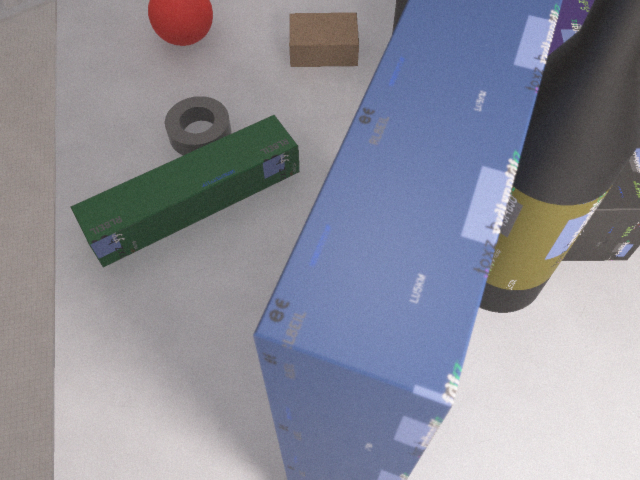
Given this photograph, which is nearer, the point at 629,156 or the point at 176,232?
the point at 629,156

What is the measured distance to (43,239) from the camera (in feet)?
4.68

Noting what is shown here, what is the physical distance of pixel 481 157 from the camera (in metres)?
0.20

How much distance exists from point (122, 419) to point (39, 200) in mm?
1175

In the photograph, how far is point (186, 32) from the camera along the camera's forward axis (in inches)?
24.25

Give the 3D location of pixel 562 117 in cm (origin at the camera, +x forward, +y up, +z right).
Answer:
(32.6, 6.3, 12.5)

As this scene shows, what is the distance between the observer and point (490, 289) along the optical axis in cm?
46.9

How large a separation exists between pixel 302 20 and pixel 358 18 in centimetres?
7.6

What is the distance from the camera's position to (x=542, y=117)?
0.33 metres

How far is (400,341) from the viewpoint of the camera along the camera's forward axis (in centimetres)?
16.5

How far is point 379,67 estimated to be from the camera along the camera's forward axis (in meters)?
0.22

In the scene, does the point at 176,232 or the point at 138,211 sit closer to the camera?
the point at 138,211

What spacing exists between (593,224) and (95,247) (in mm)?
380

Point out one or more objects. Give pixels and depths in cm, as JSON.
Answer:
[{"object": "box", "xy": [186, 190], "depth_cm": 51.0}]

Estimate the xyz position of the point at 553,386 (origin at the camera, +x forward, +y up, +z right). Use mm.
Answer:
(465, -108, 172)

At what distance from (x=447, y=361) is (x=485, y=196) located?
0.178 feet

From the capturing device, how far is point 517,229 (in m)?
0.40

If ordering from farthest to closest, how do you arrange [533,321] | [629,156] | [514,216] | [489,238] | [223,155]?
[223,155] → [533,321] → [514,216] → [629,156] → [489,238]
